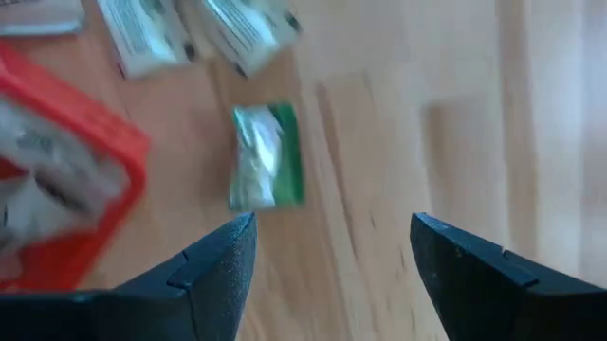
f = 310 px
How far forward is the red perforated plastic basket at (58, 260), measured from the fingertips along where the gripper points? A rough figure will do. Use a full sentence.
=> The approach depth from the fingertips to the red perforated plastic basket at (58, 260) is about 2 centimeters.
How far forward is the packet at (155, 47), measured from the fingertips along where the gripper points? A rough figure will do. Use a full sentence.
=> The approach depth from the fingertips to the packet at (155, 47) is about 3 centimeters.
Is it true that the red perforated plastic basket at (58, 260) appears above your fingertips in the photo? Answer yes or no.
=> No.
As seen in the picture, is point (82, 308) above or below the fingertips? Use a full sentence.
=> In the picture, point (82, 308) is below the fingertips.
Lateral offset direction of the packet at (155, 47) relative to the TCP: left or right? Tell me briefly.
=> The packet at (155, 47) is positioned to the gripper's left.
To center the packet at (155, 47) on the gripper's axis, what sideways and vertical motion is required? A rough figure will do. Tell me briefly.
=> You'd move 7 centimeters to the left and 6 centimeters up.
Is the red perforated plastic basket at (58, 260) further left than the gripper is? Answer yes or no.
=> yes
